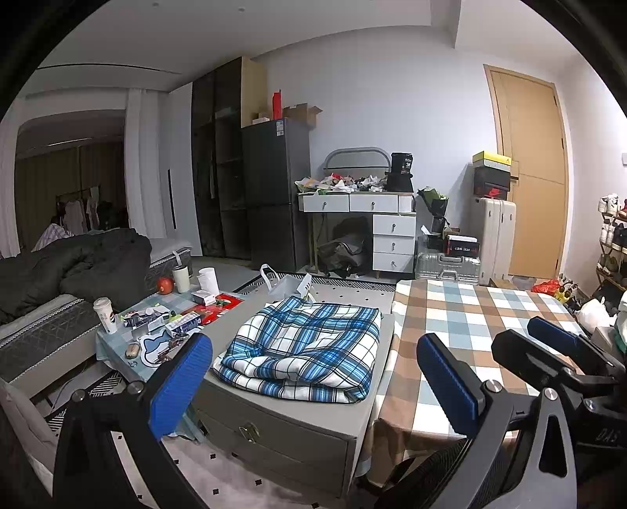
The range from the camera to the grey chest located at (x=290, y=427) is 9.7 inches.
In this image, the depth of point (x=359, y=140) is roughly 71.3 inches.
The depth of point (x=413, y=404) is 11.2 inches.
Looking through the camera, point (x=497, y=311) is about 20.4 inches away.
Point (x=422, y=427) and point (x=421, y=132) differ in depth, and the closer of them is point (x=422, y=427).
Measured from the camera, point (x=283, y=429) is 10.0 inches away.
